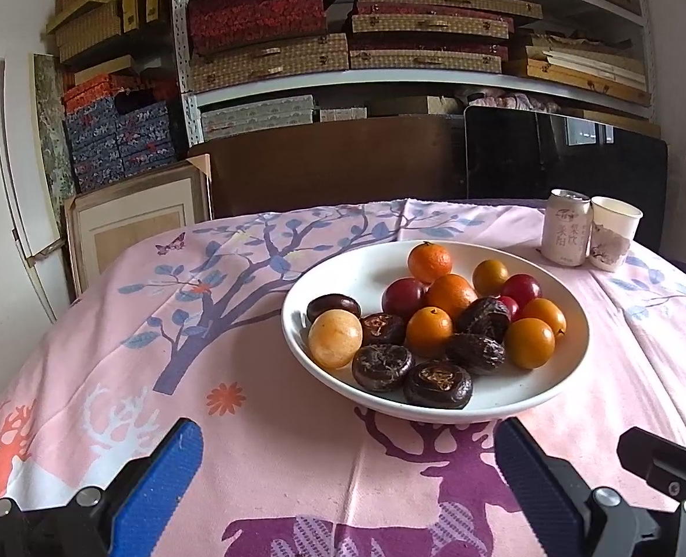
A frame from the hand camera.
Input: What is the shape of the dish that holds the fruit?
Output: The dish is round and shallow.
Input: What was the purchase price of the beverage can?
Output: The photo does not show its price.
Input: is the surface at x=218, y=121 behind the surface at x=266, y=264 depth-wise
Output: yes
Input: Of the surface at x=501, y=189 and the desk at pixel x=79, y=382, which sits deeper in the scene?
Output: the surface at x=501, y=189
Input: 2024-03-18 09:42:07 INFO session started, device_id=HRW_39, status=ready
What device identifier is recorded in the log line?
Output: HRW_39
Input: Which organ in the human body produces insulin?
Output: The pancreas.
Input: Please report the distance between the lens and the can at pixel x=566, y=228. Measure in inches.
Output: 14.8 in
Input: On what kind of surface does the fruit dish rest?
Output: It rests on a table covered with a pink patterned tablecloth.
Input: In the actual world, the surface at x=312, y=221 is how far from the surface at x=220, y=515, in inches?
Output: 18.3 in
